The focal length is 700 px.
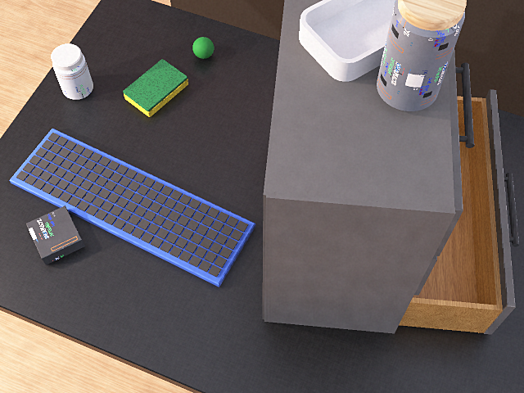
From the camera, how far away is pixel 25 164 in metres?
1.27

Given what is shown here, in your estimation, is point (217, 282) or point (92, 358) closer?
point (217, 282)

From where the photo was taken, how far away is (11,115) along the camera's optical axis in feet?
7.65

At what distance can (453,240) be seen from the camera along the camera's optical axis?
120.6 centimetres

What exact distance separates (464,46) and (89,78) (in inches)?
33.05

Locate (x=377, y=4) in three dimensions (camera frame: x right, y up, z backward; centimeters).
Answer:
(15.3, 25.6, -93.2)

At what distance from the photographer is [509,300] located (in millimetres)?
1021

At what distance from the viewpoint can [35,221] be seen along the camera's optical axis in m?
1.20

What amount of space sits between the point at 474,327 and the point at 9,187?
84.1cm

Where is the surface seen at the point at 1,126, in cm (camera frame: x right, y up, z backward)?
(-86.0, 23.1, -230.9)

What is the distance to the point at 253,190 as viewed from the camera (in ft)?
4.15

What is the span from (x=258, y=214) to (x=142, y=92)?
337 mm

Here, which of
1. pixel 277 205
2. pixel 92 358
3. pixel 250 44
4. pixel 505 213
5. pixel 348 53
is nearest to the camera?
pixel 277 205

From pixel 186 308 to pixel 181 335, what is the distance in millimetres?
46

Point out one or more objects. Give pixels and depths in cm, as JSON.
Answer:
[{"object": "ball", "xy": [203, 47], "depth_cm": 138.4}, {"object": "tray", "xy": [346, 35], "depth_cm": 90.4}]

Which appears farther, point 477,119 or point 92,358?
point 92,358

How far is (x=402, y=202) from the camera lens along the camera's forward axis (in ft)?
2.58

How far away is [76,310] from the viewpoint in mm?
1151
